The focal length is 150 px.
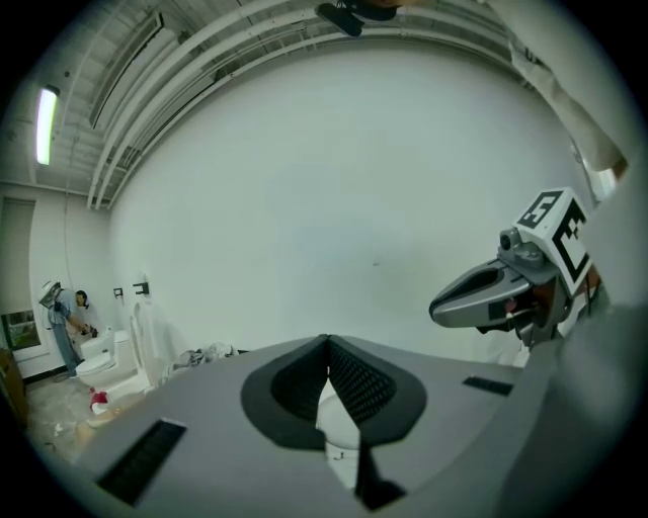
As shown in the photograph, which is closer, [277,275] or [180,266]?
[277,275]

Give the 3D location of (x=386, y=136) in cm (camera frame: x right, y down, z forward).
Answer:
(26.0, -51.7, 50.7)

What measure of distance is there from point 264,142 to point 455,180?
2.847ft

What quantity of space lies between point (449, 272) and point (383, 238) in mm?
283

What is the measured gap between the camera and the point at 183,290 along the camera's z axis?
725mm

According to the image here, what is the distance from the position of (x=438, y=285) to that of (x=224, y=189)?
1046mm

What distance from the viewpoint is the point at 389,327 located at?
0.513 metres

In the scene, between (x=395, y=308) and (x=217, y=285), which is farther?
(x=217, y=285)

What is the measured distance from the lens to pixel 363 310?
53.2 centimetres

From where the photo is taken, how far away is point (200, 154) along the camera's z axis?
0.710 meters

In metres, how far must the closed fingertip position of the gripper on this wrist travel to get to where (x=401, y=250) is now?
0.485

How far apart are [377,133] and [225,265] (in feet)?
2.953

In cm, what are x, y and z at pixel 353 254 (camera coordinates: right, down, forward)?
(10.8, -2.0, 53.9)

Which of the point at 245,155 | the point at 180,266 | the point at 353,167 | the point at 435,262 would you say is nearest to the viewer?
the point at 435,262

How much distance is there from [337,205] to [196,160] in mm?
995

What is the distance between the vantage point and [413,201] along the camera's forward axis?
0.495 m

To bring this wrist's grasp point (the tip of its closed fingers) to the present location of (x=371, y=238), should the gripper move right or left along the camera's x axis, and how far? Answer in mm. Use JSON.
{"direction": "right", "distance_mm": 160}

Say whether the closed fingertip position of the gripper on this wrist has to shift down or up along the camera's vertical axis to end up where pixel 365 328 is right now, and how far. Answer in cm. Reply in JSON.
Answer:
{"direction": "down", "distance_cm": 20.2}

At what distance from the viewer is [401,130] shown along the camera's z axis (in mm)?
494

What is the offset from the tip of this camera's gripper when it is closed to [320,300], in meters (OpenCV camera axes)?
(-0.020, 0.102, 0.454)

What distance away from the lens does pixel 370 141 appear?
20.51 inches

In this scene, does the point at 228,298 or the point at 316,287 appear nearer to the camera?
the point at 316,287

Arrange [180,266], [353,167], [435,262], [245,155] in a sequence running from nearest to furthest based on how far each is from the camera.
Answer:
[435,262] < [353,167] < [245,155] < [180,266]

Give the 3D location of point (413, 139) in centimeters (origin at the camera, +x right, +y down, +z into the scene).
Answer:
(37.5, -50.6, 48.5)

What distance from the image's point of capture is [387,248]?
51.5 centimetres

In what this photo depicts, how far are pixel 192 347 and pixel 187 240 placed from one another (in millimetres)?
684

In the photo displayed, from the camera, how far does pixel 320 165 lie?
561 mm
